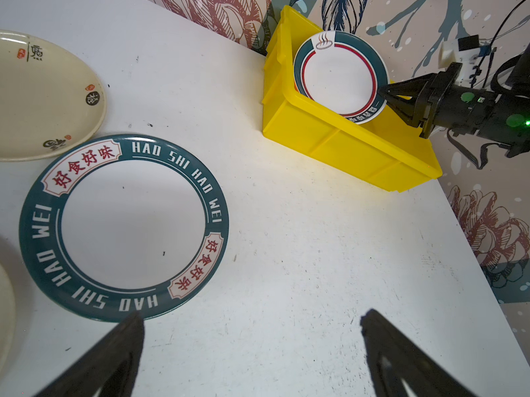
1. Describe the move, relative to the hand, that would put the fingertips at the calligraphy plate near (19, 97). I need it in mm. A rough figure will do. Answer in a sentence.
The move is 238 mm left, 67 mm up and 184 mm forward.
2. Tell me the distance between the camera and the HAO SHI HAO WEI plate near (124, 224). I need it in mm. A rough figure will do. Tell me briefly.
Roughly 228 mm.
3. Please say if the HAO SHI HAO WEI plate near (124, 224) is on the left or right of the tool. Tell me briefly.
Going by the photo, left.
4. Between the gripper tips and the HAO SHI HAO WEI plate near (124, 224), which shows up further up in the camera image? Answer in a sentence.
In the camera image, the HAO SHI HAO WEI plate near (124, 224) appears further up.
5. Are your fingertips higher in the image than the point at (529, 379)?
Yes.
